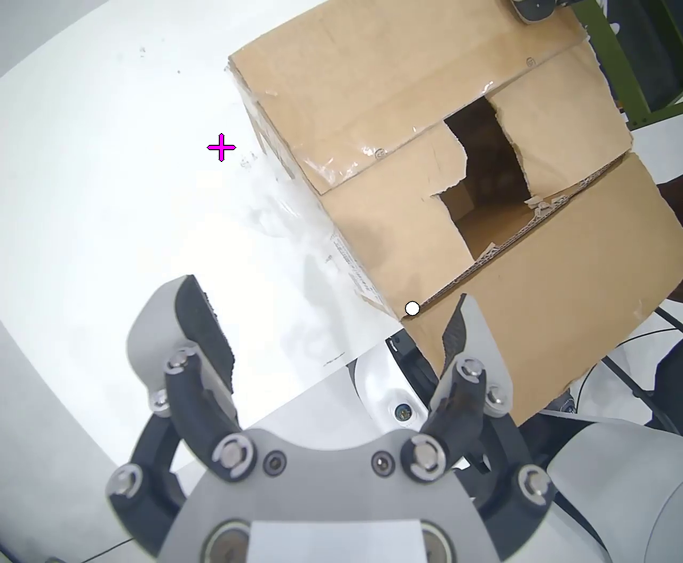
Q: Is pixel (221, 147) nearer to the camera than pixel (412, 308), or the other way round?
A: The closer one is pixel (412, 308).
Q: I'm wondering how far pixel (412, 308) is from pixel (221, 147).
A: About 313 millimeters apart.
